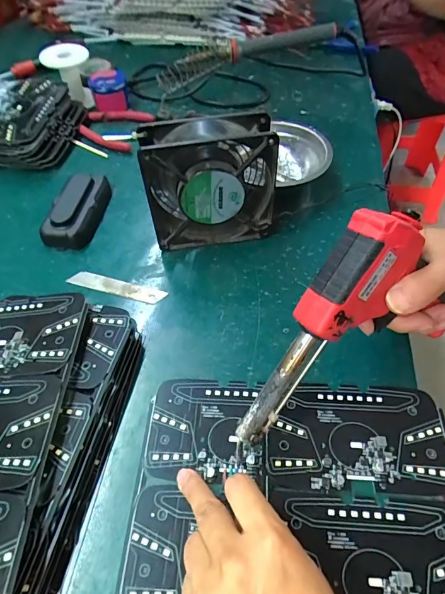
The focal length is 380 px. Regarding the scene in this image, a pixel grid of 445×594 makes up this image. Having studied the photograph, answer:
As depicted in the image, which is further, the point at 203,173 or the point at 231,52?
the point at 231,52

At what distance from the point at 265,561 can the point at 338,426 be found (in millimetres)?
130

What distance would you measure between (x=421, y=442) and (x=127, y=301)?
0.896 ft

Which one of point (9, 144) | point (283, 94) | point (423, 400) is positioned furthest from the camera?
point (283, 94)

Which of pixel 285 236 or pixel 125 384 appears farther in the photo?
pixel 285 236

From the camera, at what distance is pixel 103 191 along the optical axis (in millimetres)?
444

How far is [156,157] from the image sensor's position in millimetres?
315

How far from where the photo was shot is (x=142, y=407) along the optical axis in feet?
0.993

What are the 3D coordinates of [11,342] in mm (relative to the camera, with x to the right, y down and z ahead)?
(-172, 37, 310)

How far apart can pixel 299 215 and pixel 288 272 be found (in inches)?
2.94

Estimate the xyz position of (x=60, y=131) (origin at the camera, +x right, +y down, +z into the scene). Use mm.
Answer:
(-213, -218, 500)

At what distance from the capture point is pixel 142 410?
0.301 meters

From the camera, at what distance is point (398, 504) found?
0.254 m

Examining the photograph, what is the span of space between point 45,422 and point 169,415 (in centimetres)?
8.8

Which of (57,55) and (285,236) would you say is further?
(57,55)

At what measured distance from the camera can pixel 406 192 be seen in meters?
1.361

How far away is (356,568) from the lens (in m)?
0.234

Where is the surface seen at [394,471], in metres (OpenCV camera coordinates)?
(0.121, 0.122, 0.267)

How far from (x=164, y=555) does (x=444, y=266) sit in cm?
25.8

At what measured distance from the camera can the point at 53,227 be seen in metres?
0.399

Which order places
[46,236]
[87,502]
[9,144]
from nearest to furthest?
1. [87,502]
2. [46,236]
3. [9,144]

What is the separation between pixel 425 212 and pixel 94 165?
1.331 meters

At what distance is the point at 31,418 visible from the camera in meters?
0.264
